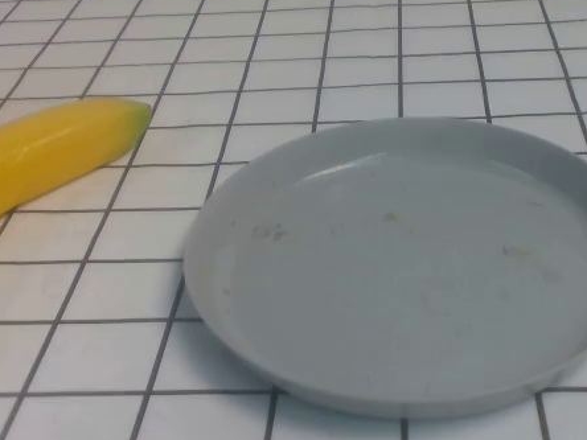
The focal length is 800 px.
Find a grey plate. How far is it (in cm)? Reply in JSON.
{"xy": [399, 268], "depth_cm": 34.4}
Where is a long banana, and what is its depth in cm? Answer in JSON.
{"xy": [11, 164], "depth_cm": 38.1}
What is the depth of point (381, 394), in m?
0.291
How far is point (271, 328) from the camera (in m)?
0.320
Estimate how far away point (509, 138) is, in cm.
39.2
